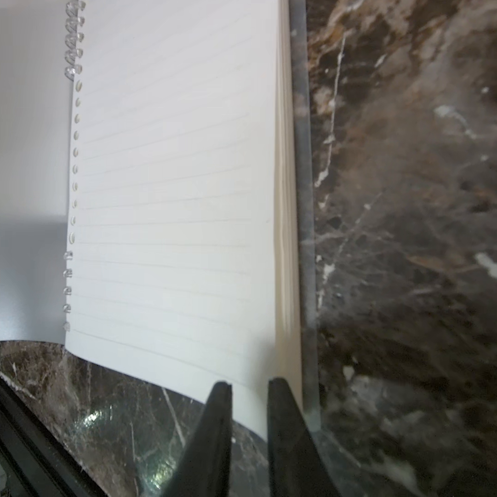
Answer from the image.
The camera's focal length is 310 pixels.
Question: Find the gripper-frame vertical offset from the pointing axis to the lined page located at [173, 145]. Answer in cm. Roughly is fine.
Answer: up by 5 cm

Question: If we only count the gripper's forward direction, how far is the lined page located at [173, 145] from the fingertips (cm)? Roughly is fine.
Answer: 8 cm

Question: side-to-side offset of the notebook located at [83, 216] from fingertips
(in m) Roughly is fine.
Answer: left by 0.10 m

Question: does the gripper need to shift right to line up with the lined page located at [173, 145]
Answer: nope

